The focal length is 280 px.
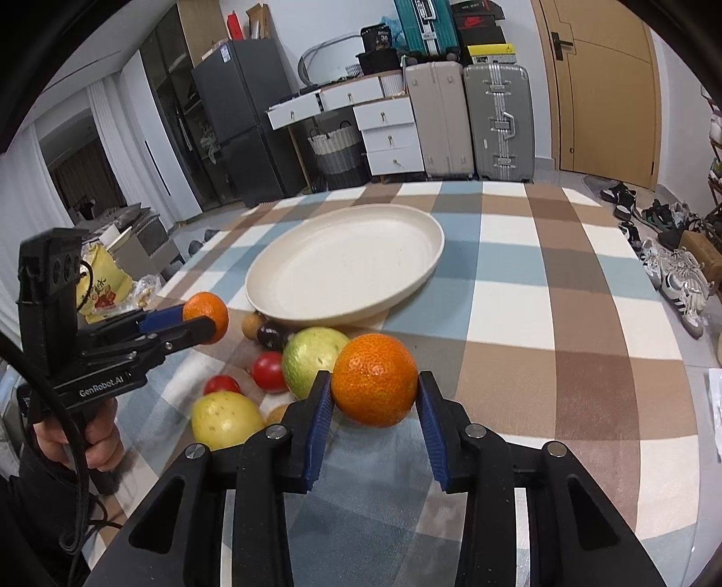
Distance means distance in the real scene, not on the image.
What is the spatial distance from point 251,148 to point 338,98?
902mm

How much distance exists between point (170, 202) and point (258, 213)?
11.585 feet

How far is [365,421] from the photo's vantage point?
11.6 cm

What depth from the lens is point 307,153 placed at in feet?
6.454

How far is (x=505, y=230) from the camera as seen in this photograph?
0.986 feet

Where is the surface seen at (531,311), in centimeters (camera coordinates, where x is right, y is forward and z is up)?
(13.4, 20.9, 0.0)

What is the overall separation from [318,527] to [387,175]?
6.645ft

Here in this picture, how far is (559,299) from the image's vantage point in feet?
0.686

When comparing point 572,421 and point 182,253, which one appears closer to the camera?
point 572,421

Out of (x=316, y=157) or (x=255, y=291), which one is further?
(x=316, y=157)

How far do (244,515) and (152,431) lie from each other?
274 mm

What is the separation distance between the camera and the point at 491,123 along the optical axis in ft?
4.026

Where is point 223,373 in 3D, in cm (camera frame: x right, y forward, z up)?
(-15.0, 24.1, -6.1)

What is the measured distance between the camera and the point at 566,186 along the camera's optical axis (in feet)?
4.638

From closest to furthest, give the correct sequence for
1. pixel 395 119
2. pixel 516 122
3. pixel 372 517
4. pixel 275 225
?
pixel 372 517 < pixel 275 225 < pixel 516 122 < pixel 395 119

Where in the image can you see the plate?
(433, 253)

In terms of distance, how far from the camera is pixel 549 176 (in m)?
1.543

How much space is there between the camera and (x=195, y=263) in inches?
18.43
